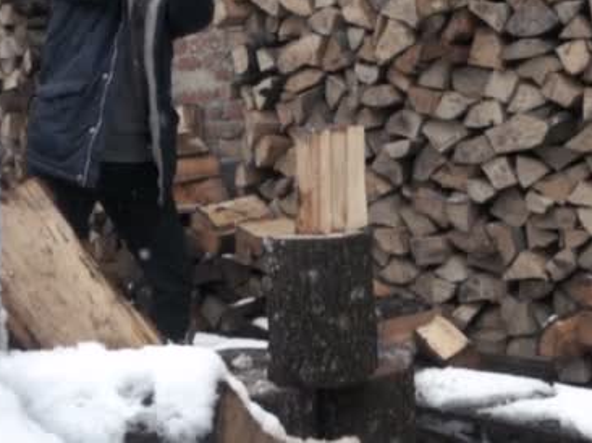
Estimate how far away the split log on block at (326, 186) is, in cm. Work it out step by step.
Endpoints: (330, 127), (330, 234)
True size ≈ 24.7 cm
Size in pixels = 234 - 127 = 107 px
Focal length ≈ 1030 px
Distance = focal length × true size / size in pixels = 1030 × 24.7 / 107 = 237.8 cm
